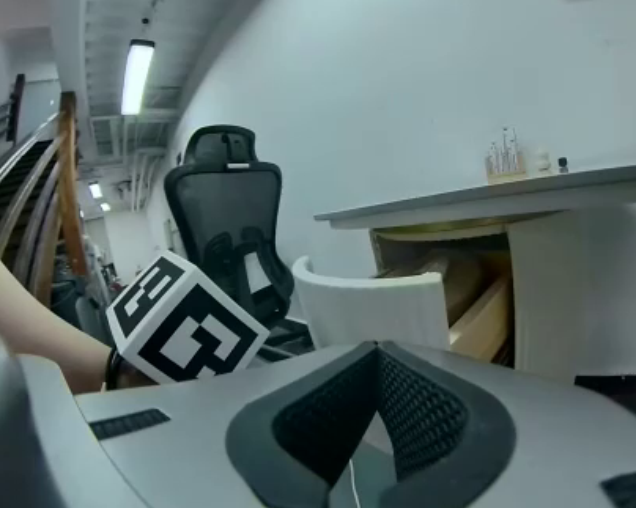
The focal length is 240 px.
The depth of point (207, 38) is 1.749 m.
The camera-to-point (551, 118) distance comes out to 0.346 m.
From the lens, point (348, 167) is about 0.907 m away.
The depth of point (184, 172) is 0.785 m.
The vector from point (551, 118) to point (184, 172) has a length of 1.126 m.
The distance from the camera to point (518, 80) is 0.376 m.
